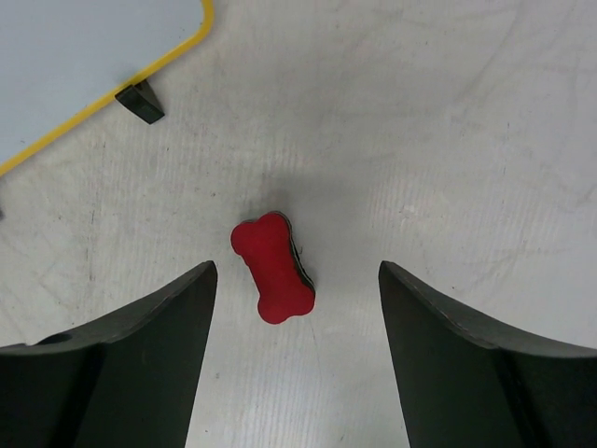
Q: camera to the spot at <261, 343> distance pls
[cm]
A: Its depth is about 27.0 centimeters.
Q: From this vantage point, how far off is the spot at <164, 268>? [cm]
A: Approximately 26.5 centimeters.
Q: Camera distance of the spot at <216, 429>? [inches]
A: Around 11.1 inches.
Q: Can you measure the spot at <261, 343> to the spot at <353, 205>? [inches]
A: My estimate is 4.8 inches.
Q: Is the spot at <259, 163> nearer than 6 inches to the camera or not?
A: No
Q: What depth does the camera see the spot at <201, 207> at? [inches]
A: Depth: 10.1 inches.
